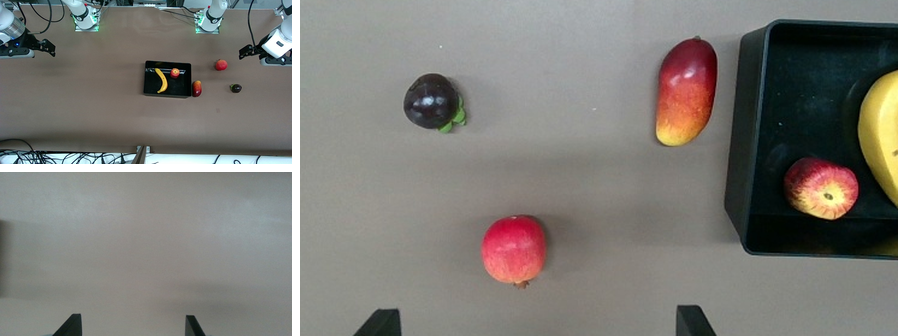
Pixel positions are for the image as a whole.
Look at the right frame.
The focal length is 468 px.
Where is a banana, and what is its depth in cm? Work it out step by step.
Location: (894, 142)
Edges: (896, 205), (896, 70)
Size in pixels = 205 - 70 = 135 px
Real size ≈ 16.3 cm
Depth = focal length * real size / size in pixels = 468 * 16.3 / 135 = 56.5 cm
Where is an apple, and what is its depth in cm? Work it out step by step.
Location: (820, 188)
Edges: (811, 214), (830, 162)
Size in pixels = sqrt((830 - 811)^2 + (214 - 162)^2) = 55 px
Real size ≈ 6.1 cm
Depth = focal length * real size / size in pixels = 468 * 6.1 / 55 = 51.9 cm
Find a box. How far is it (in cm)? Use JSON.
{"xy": [748, 150], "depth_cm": 48.1}
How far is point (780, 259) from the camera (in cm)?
59.6
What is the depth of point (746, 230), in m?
0.489
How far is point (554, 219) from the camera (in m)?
0.590
